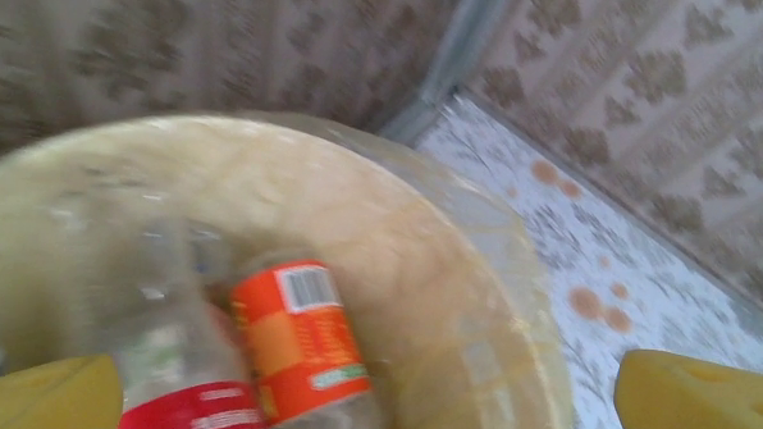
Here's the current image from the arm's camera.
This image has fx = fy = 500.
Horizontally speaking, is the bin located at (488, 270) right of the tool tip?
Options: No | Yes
Yes
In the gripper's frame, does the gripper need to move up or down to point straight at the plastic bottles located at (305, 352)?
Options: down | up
down
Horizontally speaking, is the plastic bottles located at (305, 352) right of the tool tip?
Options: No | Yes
No
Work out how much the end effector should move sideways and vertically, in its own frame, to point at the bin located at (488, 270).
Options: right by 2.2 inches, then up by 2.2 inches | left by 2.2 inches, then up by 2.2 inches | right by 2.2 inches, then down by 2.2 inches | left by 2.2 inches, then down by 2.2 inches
right by 2.2 inches, then down by 2.2 inches
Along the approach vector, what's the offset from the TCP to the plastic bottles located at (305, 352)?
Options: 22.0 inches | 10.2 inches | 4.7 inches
4.7 inches
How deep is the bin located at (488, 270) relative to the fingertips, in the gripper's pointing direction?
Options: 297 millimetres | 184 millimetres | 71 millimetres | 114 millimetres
114 millimetres
